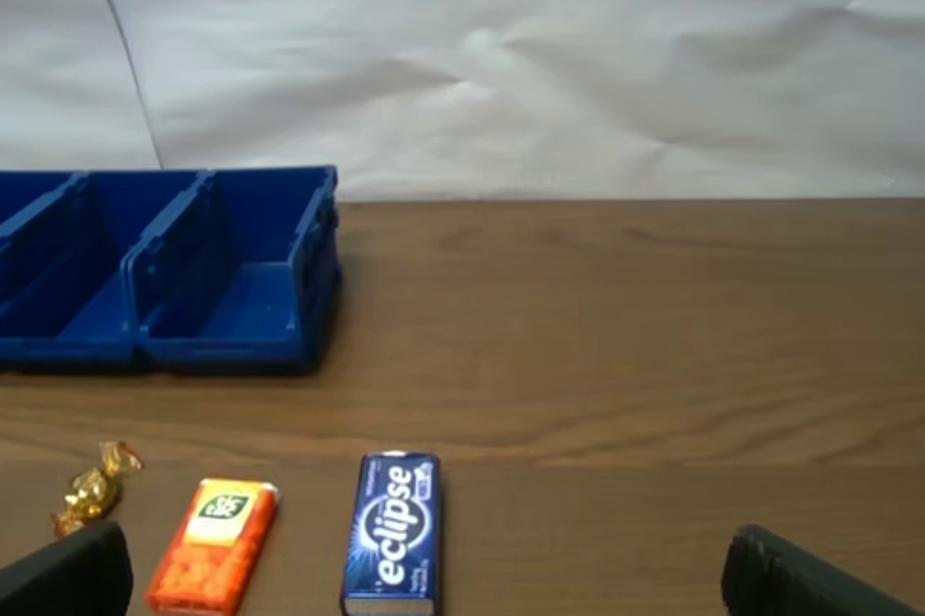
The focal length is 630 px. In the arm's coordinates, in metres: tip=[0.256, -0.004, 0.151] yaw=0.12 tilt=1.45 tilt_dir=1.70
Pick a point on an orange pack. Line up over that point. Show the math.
Orange pack: at (218, 544)
Going straight down, the gripper lands: below the picture
Error right in the picture: about -0.103 m
Error up in the picture: about 0.106 m
Picture right, in the arm's axes = (cos(yaw), sin(yaw)) = (cos(0.12), sin(0.12)) = (0.993, 0.120)
Picture up, in the arm's axes = (-sin(yaw), cos(yaw)) = (-0.120, 0.993)
Move = error right * picture right + error up * picture up = -0.103 * (0.993, 0.120) + 0.106 * (-0.120, 0.993) = (-0.115, 0.093) m
Goal = tip + move = (0.256, -0.004) + (-0.115, 0.093) = (0.141, 0.089) m
Length of the move = sqrt((-0.115)^2 + 0.093^2) = 0.148 m
Lined up to begin with (within 0.02 m)? 0.148 >= 0.02, so no
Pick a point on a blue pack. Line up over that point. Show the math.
Blue pack: at (393, 534)
Going straight down, the gripper lands: below the picture
Error right in the picture: about -0.024 m
Error up in the picture: about 0.105 m
Picture right, in the arm's axes = (cos(yaw), sin(yaw)) = (cos(0.12), sin(0.12)) = (0.993, 0.120)
Picture up, in the arm's axes = (-sin(yaw), cos(yaw)) = (-0.120, 0.993)
Move = error right * picture right + error up * picture up = -0.024 * (0.993, 0.120) + 0.105 * (-0.120, 0.993) = (-0.036, 0.101) m
Goal = tip + move = (0.256, -0.004) + (-0.036, 0.101) = (0.220, 0.097) m
Length of the move = sqrt((-0.036)^2 + 0.101^2) = 0.107 m
Lined up to begin with (within 0.02 m)? 0.107 >= 0.02, so no
